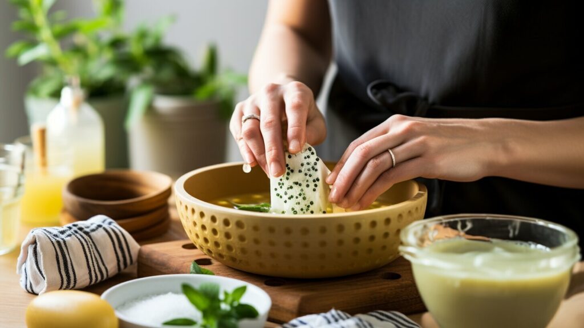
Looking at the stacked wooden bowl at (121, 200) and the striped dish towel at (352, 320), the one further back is the stacked wooden bowl.
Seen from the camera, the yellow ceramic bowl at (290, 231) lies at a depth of 109 cm.
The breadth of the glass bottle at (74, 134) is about 8 cm.
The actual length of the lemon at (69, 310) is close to 8 cm.
